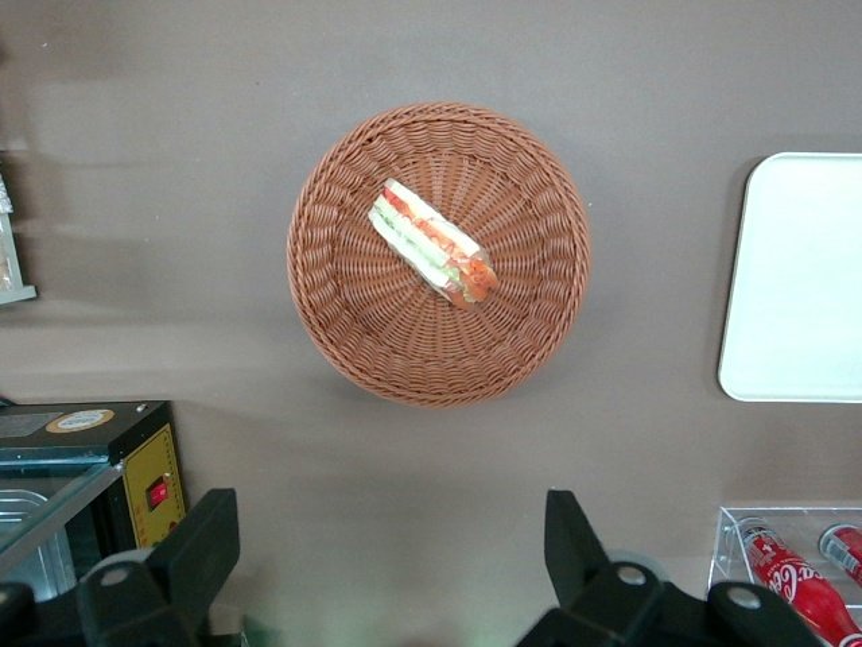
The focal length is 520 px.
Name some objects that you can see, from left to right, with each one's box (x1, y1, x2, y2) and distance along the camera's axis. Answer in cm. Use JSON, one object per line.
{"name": "black and yellow machine", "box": [0, 400, 186, 600], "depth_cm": 47.1}
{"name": "brown wicker basket", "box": [287, 102, 590, 407], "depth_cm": 56.1}
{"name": "wrapped sandwich", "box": [369, 179, 498, 309], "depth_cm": 43.3}
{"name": "clear plastic bin", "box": [708, 507, 862, 623], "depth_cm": 62.4}
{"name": "white tray", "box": [719, 152, 862, 403], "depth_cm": 56.6}
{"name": "red soda can", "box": [738, 518, 862, 647], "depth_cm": 54.5}

